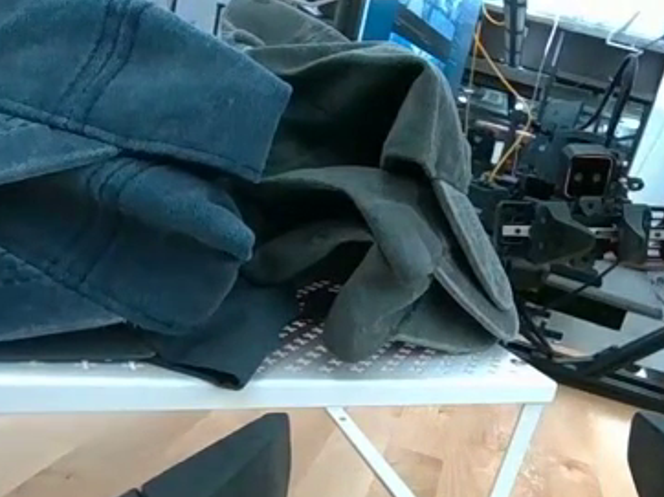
lateral gap from the gripper to the hat near (107, 242): 11 centimeters to the left
end effector centering move for the fabric near (367, 173): 3 centimeters to the left; 3 centimeters up
the hat near (107, 242) camera depth: 20 centimeters
